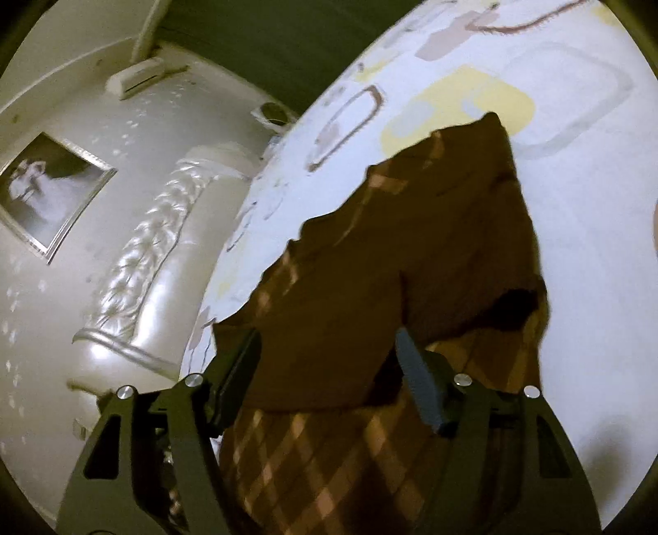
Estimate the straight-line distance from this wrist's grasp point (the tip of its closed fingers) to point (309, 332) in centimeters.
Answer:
10.1

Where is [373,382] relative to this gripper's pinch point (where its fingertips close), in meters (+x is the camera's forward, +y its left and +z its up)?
(0.017, -0.026, -0.036)

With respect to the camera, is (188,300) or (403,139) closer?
(403,139)

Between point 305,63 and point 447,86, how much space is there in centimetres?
263.4

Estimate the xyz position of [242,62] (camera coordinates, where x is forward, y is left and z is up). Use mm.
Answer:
(2017, 977, 2282)

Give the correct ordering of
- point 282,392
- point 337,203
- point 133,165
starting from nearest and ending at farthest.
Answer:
1. point 282,392
2. point 337,203
3. point 133,165

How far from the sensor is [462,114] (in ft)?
0.64

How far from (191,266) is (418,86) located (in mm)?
1158

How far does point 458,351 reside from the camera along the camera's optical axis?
0.365 ft

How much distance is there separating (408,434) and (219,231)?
1321 millimetres

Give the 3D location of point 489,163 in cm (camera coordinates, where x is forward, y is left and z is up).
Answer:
(13.5, -10.7, 7.0)

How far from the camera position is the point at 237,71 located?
2117 mm

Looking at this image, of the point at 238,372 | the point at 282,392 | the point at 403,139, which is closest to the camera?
the point at 238,372

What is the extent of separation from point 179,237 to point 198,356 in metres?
0.74

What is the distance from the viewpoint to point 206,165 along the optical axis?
55.56 inches

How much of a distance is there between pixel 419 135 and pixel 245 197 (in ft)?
4.42

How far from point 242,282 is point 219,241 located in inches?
29.64

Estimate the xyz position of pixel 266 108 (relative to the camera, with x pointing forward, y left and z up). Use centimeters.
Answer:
(224.1, 66.8, 168.0)

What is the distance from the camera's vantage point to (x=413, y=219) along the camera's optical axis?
180 mm

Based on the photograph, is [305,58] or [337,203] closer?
[337,203]

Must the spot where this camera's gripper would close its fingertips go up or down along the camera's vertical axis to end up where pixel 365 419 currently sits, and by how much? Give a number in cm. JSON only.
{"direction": "down", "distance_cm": 5.8}

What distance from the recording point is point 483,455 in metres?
0.04

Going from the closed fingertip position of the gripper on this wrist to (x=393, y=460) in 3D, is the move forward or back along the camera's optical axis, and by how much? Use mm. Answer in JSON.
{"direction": "back", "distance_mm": 25}

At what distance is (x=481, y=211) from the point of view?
0.428 feet

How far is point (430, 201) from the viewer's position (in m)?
0.17

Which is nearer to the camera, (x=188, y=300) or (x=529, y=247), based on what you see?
(x=529, y=247)

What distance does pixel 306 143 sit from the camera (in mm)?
718
